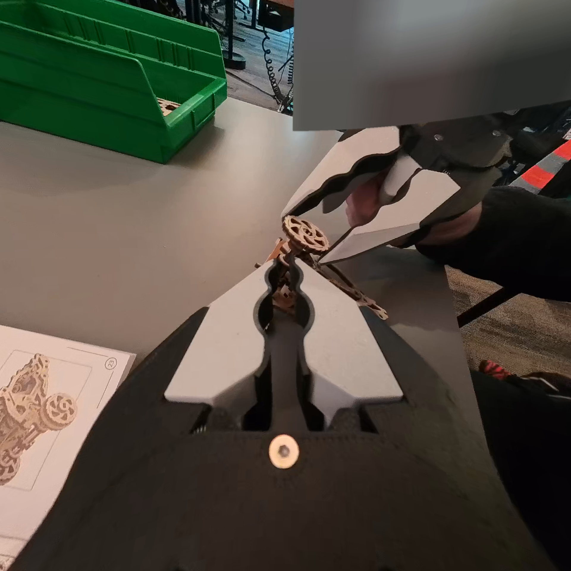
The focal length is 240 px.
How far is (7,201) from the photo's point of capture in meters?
0.224

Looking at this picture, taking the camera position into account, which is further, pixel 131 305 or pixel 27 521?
pixel 131 305

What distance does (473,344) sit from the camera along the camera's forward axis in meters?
1.087

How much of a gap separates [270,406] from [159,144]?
30.5 centimetres

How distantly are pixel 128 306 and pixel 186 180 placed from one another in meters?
0.181

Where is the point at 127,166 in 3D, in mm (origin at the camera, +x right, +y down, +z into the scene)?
(-190, -142, 287)

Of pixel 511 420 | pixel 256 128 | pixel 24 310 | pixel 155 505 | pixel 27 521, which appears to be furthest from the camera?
pixel 256 128

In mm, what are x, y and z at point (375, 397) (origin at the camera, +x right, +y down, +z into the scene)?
(24, 30, 63)

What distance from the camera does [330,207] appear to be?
198 mm

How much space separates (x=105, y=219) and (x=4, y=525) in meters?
0.219

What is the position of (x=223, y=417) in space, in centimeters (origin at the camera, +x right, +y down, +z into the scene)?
(-1.5, 3.2, 5.8)

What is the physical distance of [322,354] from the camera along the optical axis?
0.246 feet

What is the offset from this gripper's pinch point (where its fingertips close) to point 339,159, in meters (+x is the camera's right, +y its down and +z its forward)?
(0.035, -0.065, 0.002)

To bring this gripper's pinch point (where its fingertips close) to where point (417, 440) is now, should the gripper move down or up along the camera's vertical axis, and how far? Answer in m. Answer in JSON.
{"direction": "down", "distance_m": 0.051}

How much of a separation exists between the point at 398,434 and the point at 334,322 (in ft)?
0.128

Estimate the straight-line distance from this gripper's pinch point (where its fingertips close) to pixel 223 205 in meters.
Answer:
0.166

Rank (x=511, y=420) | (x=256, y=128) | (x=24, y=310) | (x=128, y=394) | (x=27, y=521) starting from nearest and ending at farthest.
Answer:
1. (x=128, y=394)
2. (x=27, y=521)
3. (x=24, y=310)
4. (x=511, y=420)
5. (x=256, y=128)

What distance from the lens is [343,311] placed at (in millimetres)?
92

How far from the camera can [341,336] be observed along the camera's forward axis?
81 mm

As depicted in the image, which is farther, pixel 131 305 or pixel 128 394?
pixel 131 305

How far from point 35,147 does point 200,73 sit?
0.253 m

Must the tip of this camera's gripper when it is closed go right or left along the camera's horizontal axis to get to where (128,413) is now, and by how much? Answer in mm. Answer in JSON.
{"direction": "left", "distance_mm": 39}

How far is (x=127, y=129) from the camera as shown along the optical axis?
27.3 cm

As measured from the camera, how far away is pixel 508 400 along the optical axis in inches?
9.38

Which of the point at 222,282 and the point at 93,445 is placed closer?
the point at 93,445

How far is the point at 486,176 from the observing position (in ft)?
0.509

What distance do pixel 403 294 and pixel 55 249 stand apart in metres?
0.322
